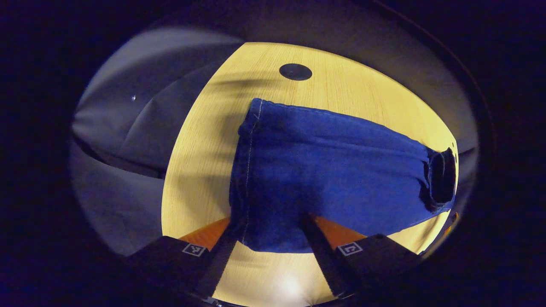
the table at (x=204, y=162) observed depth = 164 millimeters
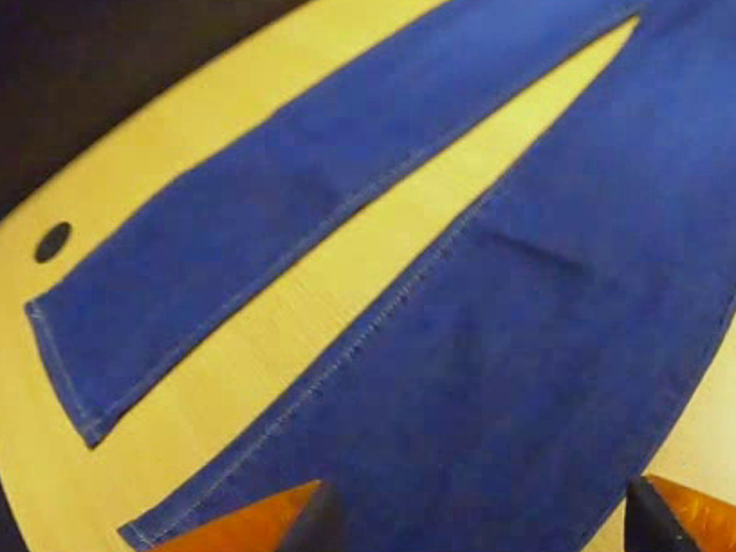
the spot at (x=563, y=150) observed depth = 376 millimeters
